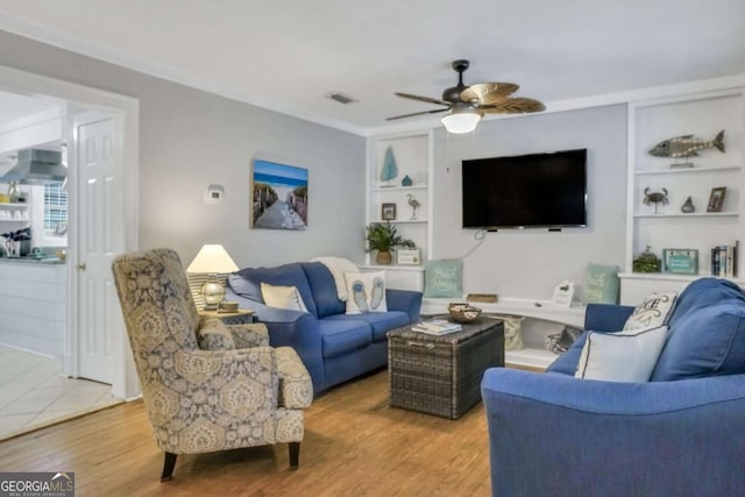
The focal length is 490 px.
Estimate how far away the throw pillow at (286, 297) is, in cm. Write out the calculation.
Edges: (260, 283), (307, 311)
Real size ≈ 41.7 cm
Size in the image = √((307 − 260)² + (311 − 283)²) = 55 px
Distance from the camera = focal length × real size / size in the image = 490 × 41.7 / 55 = 371.5 cm
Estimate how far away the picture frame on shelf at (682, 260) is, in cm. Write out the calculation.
Edges: (662, 261), (698, 261)
Real size ≈ 30.8 cm
Size in the image = 698 − 662 = 36 px
Distance from the camera = focal length × real size / size in the image = 490 × 30.8 / 36 = 419.2 cm
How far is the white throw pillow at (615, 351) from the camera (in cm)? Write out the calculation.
Edges: (580, 354), (660, 354)
Real size ≈ 28.7 cm
Size in the image = 660 − 580 = 80 px
Distance from the camera = focal length × real size / size in the image = 490 × 28.7 / 80 = 175.8 cm
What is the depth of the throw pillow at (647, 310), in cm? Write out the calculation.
Edges: (622, 331), (677, 294)
Real size ≈ 35.8 cm
Size in the image = √((677 − 622)² + (331 − 294)²) = 66 px
Distance from the camera = focal length × real size / size in the image = 490 × 35.8 / 66 = 265.8 cm
